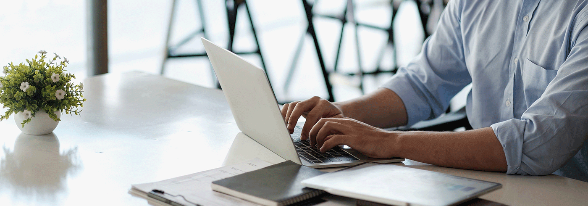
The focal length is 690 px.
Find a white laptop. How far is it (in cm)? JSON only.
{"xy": [269, 113], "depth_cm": 111.8}
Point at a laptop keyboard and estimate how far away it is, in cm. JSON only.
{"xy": [315, 151], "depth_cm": 121.5}
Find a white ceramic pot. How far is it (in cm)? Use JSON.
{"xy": [37, 123], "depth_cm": 128.4}
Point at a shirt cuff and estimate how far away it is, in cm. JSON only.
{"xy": [511, 142], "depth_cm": 116.4}
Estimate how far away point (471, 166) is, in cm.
117.0
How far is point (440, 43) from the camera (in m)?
1.635
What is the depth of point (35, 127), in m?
1.287
